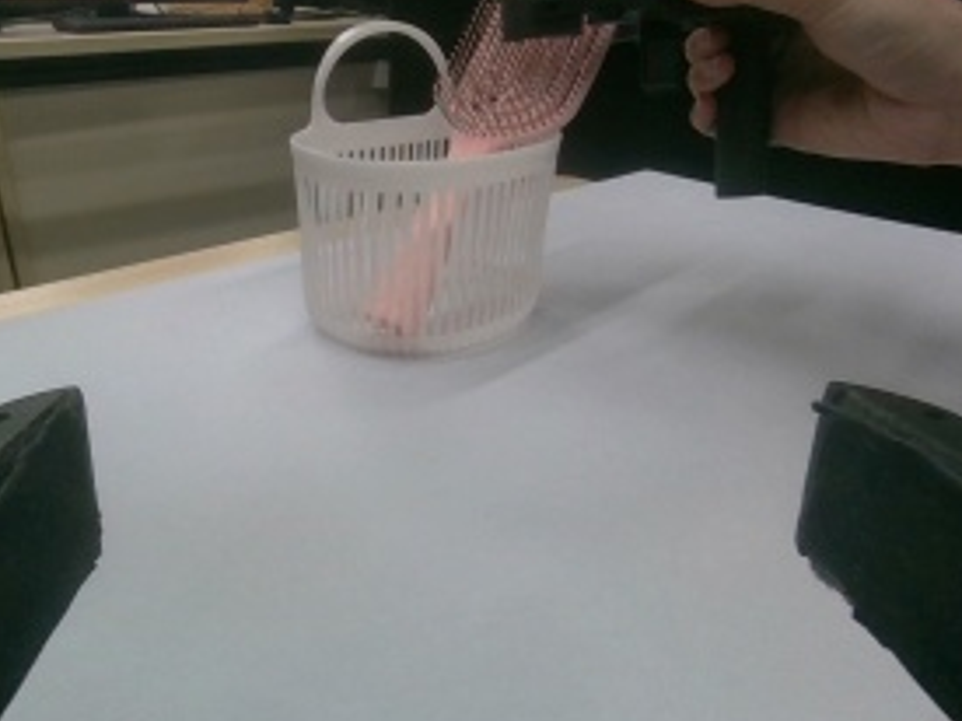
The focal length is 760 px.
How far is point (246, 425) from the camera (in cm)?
30.7
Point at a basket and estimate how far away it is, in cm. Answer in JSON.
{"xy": [418, 218], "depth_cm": 32.4}
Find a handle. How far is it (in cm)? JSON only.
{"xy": [379, 26], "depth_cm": 36.2}
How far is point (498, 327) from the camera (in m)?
0.369
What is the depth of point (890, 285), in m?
0.443
